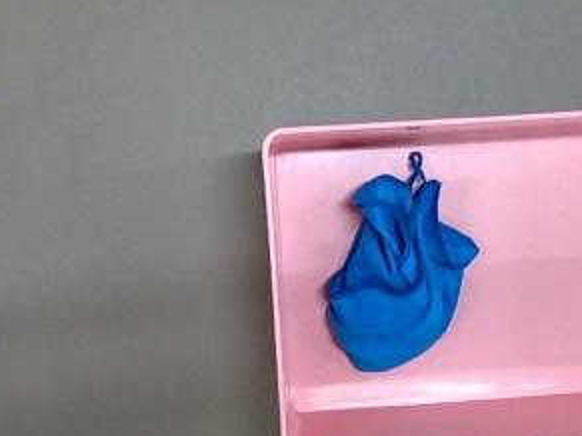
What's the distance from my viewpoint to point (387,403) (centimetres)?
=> 63.9
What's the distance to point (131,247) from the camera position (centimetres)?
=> 61.8
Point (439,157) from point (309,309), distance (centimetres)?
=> 16.0
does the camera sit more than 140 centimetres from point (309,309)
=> no
